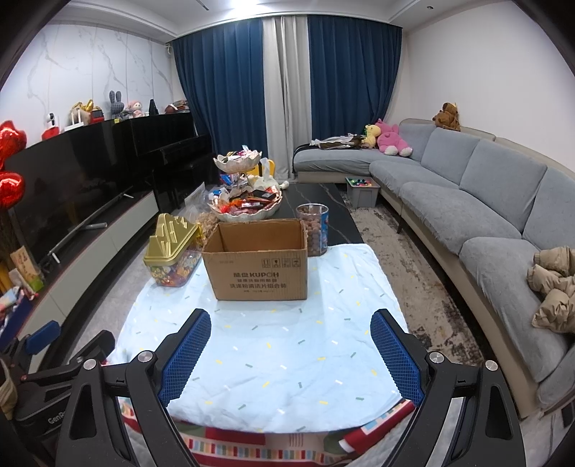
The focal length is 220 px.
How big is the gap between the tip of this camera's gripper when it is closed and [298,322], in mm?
374

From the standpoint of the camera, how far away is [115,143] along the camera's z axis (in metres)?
1.335

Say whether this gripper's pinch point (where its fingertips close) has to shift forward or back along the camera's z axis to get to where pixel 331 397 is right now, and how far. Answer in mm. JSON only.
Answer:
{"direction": "forward", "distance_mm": 193}

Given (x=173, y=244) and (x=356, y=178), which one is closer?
(x=173, y=244)

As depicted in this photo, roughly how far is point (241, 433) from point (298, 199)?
1005 mm

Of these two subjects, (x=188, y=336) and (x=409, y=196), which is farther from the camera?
(x=409, y=196)

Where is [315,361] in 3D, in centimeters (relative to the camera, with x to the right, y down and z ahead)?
(4.7, 22.1, 39.0)

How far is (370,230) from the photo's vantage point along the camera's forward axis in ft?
5.211

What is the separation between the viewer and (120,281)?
1.222 m

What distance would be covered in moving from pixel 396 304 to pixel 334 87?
2754 mm

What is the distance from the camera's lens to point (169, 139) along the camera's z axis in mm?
2010

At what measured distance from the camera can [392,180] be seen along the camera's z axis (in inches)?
57.18

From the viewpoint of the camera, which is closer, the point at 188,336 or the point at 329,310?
the point at 188,336

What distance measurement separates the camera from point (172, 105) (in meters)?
2.053

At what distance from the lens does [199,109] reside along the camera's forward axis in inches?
92.01

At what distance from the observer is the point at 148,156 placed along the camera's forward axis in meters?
1.519

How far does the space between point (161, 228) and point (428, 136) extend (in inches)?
95.74

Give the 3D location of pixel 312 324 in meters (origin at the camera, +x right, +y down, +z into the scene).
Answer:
(0.047, 0.170, 0.469)

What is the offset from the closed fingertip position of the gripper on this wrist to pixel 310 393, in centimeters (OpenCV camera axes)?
(3.3, 22.3, 20.5)

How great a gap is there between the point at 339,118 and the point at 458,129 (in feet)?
4.938

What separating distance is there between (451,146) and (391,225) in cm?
95.1

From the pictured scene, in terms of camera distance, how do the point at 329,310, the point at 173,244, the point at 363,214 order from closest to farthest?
1. the point at 329,310
2. the point at 173,244
3. the point at 363,214

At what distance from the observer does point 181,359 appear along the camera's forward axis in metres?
0.081

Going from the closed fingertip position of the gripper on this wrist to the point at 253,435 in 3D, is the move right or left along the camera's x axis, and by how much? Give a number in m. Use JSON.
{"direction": "left", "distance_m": 0.065}

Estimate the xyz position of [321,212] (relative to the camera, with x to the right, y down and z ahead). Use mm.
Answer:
(93, -108, 677)

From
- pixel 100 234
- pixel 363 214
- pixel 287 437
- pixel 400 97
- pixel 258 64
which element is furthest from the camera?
pixel 400 97

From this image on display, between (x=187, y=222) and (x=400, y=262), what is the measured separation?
1.185 metres
